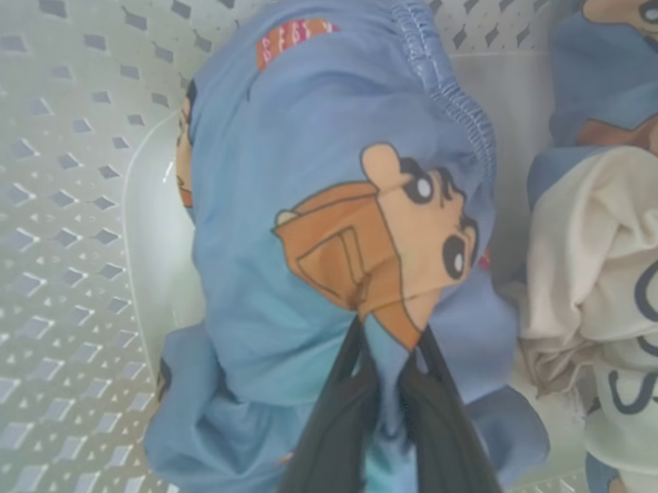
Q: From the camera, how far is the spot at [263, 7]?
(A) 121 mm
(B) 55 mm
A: A
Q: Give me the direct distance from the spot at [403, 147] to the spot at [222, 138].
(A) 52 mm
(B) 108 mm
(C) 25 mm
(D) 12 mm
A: A
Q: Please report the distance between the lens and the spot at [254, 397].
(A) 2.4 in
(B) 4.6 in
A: B
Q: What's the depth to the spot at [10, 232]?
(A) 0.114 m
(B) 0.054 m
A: A
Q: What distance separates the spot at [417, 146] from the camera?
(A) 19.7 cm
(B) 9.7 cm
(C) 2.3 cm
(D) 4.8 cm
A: B
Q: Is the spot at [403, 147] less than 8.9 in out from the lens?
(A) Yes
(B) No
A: A
